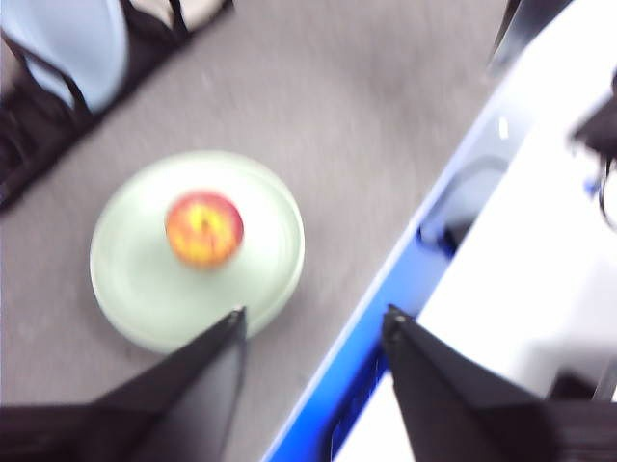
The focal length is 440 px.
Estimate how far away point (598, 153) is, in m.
0.460
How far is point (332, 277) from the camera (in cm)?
42.8
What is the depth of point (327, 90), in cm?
51.8
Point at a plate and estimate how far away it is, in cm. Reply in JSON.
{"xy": [146, 290], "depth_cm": 42.3}
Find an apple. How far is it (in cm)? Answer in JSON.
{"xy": [203, 228], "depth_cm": 38.3}
